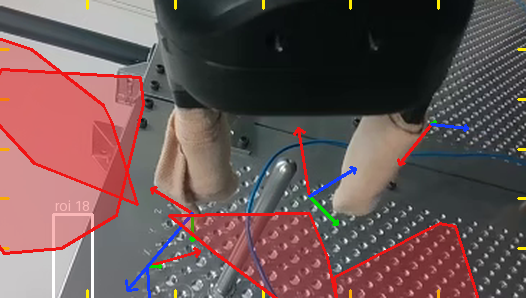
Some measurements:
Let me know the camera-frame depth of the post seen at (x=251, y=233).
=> Around 270 mm.
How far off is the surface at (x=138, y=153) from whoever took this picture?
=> The surface at (x=138, y=153) sits about 408 mm away.
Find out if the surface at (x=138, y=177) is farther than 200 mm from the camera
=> yes
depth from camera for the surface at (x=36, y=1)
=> Roughly 1590 mm.
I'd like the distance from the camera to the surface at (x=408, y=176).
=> The depth is 501 mm.
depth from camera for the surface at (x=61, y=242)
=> About 1030 mm.
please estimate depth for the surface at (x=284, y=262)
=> Maybe 376 mm.
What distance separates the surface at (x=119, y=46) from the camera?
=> 548 mm.
